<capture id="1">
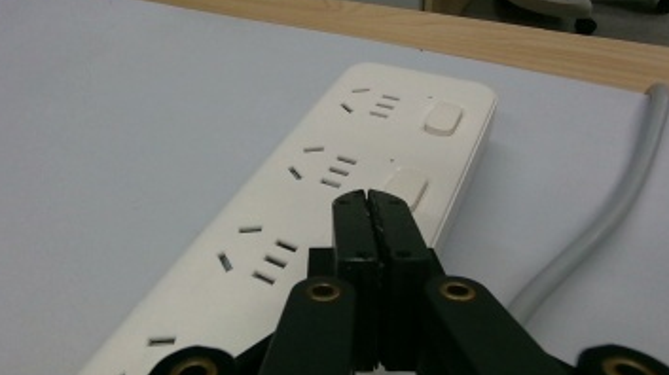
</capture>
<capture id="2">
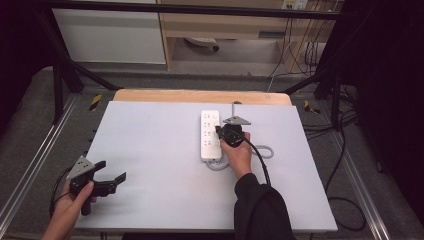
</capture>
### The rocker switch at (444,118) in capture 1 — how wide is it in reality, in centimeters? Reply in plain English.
Around 1.2 cm across.

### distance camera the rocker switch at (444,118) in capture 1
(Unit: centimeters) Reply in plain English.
That's 15.9 cm.

